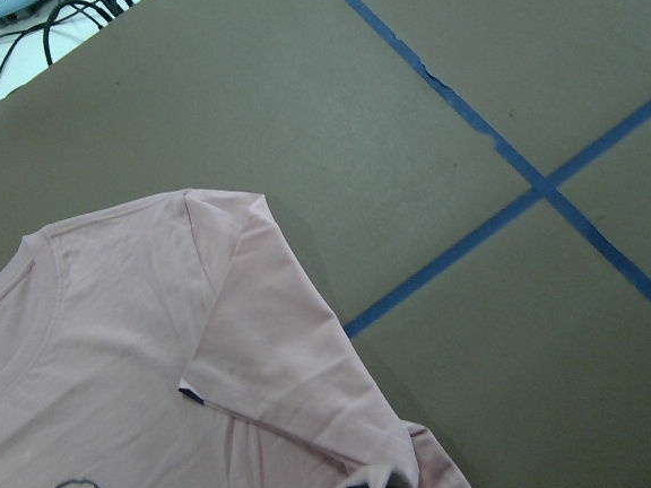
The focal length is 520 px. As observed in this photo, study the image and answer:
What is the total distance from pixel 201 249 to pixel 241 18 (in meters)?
0.23

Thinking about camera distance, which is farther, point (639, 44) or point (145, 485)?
point (639, 44)

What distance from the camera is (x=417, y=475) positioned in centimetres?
30.6

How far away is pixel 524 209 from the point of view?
13.74 inches

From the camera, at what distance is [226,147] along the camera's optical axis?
432 millimetres

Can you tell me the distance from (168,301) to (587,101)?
334 millimetres

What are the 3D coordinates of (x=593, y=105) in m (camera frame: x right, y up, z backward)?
(0.188, 0.097, -0.363)

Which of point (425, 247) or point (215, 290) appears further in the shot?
point (215, 290)

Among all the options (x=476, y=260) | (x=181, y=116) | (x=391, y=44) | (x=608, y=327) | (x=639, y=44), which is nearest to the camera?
(x=608, y=327)

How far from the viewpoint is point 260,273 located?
379 millimetres

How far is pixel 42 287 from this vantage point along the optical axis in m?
0.43

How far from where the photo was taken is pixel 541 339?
0.32 m

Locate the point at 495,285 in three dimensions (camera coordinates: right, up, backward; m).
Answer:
(0.109, -0.027, -0.336)

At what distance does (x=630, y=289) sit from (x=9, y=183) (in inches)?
20.01

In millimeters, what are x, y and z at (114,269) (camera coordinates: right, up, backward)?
(-167, -20, -415)

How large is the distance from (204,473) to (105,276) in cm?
17.3

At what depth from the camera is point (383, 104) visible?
40.8 centimetres

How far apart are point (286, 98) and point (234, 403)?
0.24m

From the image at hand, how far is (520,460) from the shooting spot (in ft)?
0.97

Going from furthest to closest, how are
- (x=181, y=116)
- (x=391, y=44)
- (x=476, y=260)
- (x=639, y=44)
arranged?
(x=181, y=116), (x=391, y=44), (x=639, y=44), (x=476, y=260)

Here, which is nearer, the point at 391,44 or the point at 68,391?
the point at 68,391

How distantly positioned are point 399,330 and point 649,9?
0.983 feet

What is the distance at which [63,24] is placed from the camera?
2.322 ft
